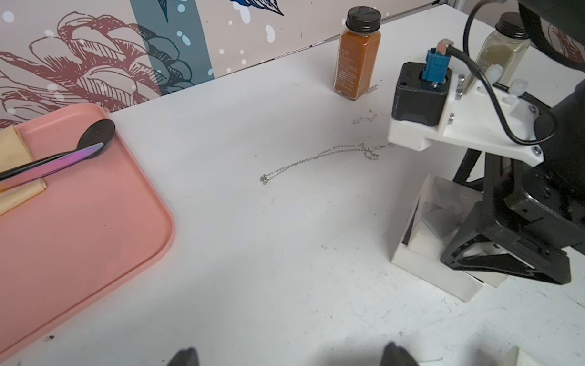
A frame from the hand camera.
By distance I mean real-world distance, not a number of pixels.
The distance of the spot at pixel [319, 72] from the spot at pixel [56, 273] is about 41.7 centimeters.
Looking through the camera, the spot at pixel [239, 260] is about 30.6 centimeters away.
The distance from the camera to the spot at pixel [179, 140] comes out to 40.5 centimeters.
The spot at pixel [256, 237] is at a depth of 32.3 centimeters.
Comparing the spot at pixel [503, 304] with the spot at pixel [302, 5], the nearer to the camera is the spot at pixel [503, 304].
